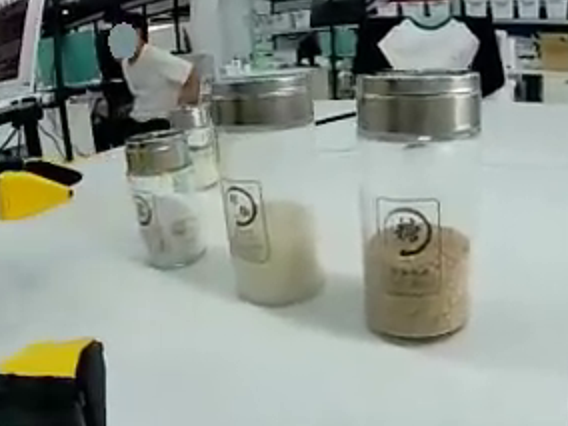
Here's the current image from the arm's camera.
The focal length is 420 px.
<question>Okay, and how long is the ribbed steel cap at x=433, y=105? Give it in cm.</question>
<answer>about 4.8 centimeters</answer>
